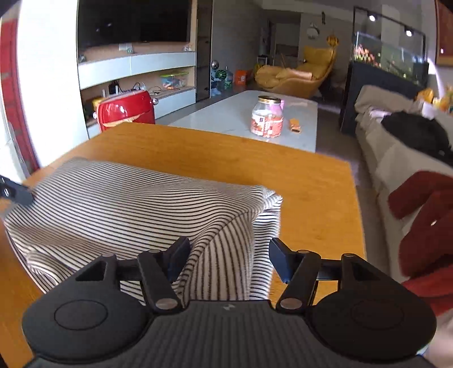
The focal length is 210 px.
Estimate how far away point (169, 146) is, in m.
0.399
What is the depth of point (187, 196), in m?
0.175
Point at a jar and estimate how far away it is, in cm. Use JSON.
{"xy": [267, 117], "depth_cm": 71.7}
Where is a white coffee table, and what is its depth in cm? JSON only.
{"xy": [235, 113], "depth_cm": 100.5}
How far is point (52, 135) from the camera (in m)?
1.145
